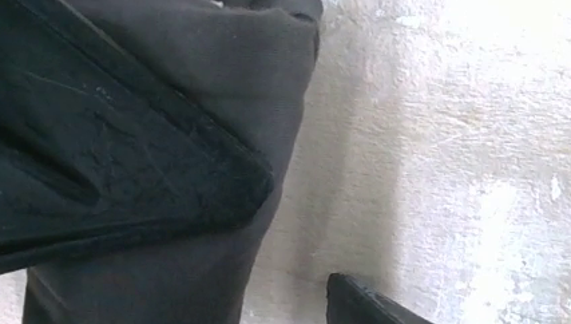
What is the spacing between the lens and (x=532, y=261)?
0.154 metres

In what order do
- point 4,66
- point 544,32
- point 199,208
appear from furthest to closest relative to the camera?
point 544,32
point 199,208
point 4,66

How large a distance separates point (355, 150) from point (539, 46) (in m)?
0.047

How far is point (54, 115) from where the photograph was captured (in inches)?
3.54

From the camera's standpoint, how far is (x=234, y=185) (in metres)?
0.109

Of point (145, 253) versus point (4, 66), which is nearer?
point (4, 66)

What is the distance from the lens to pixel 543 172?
0.149m

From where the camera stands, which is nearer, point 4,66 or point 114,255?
point 4,66

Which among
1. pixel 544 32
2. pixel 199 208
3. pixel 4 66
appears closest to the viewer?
pixel 4 66

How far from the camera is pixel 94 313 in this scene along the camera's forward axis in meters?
0.110

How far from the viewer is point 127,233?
10.3cm

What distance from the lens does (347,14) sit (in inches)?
5.63

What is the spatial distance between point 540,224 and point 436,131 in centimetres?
3.4

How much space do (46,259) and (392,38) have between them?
0.094m

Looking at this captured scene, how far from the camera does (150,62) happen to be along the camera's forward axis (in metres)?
0.102

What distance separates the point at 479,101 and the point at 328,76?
0.036 metres

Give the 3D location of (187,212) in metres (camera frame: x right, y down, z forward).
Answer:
(-0.018, 0.009, 0.106)

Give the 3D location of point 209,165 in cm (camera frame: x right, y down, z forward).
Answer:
(-1.4, 0.1, 10.5)

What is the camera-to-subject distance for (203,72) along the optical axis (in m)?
0.104

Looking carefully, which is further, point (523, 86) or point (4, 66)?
point (523, 86)

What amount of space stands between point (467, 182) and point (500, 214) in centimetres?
1.2

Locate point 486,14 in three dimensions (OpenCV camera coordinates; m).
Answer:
(0.045, -0.033, 0.142)

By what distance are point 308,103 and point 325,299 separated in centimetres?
5.3
